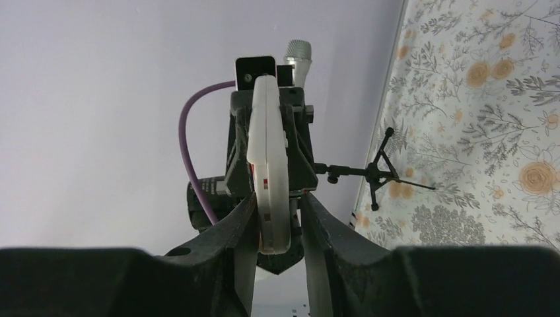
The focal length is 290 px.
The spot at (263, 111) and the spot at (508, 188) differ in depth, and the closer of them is the spot at (263, 111).
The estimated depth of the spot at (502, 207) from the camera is 14.9 inches.
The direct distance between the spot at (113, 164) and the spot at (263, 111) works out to 27.5 inches.
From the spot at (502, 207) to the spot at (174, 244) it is 29.5 inches.
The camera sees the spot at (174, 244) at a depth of 31.3 inches.
